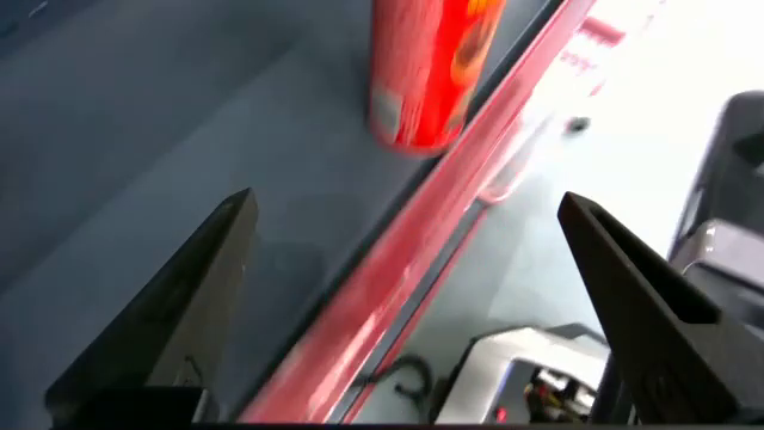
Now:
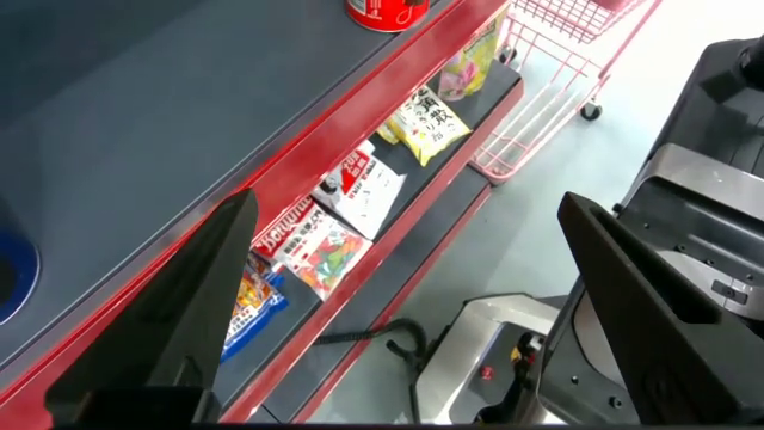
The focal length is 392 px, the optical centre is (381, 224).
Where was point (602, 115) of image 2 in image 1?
[590, 126]
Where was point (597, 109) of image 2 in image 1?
[584, 121]
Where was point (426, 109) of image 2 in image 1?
hidden
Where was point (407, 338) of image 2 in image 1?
[414, 376]
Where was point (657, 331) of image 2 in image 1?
on the gripper
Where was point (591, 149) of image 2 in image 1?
[581, 161]
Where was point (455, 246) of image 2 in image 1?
[454, 274]
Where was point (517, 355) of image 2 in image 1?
[529, 387]
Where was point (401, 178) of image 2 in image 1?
hidden
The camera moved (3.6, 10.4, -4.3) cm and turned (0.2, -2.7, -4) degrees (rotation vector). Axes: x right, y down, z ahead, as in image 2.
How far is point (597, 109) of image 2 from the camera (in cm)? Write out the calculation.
Match in image 1: (584, 121)
Lens distortion: small
Corrected for the turn = (584, 121) rotated by (-0.2, 2.7, 4) degrees = (615, 135)
Shift in y = 135 - 109 = 26 px
Pixels from centre = 135 - 224 = -89 px
Depth = (focal length * move down - pixels from centre * move ahead) / shift = (392 * 10.4 - (-89) * (-4.3)) / 26 = (4076.8 - 382.7) / 26 = 3694.1 / 26 = 142.1 cm
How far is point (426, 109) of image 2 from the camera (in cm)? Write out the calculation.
Match in image 1: hidden, so can't triangulate
Estimated depth ≈ 76.1 cm
